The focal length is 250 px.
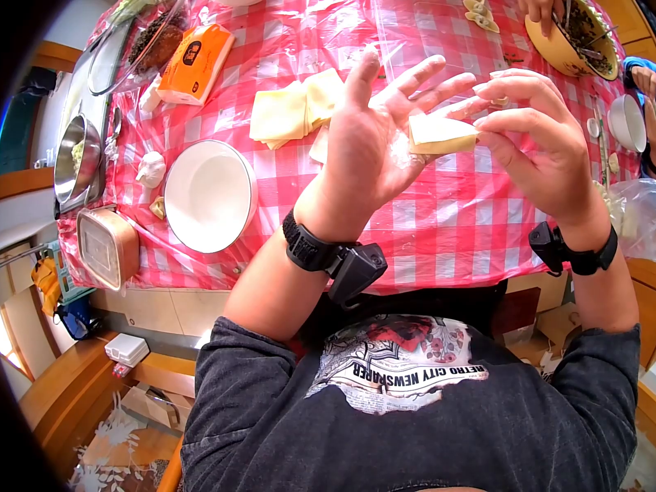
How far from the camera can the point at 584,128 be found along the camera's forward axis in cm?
23.4

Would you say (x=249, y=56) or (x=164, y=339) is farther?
(x=164, y=339)

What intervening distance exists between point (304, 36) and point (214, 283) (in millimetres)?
377

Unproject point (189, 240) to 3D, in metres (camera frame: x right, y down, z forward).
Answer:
(-0.167, -0.007, 0.269)

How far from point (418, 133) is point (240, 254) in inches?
10.75

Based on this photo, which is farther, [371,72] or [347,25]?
[347,25]

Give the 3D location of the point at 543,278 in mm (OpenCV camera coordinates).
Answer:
(1156, 183, 992)

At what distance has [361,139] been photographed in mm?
172

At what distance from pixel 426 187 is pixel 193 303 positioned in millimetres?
1313

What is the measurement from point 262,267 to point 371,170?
152 mm

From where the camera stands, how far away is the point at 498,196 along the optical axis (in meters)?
0.290

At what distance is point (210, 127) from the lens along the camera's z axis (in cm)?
29.8

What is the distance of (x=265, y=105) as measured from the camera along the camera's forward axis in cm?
27.4

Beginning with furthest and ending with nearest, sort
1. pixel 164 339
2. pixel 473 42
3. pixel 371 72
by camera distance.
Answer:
pixel 164 339, pixel 473 42, pixel 371 72

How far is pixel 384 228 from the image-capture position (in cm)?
31.7

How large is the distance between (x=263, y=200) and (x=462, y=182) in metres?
0.264

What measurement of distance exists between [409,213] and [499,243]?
0.152m

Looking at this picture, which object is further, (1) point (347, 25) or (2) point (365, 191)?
(1) point (347, 25)

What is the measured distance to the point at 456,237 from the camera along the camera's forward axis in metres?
0.311

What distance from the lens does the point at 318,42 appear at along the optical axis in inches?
10.22

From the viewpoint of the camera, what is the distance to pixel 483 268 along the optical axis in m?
0.320

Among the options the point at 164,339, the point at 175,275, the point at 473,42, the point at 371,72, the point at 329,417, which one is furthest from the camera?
the point at 164,339

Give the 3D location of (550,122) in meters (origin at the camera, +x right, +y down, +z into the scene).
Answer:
(0.147, -0.087, 0.104)
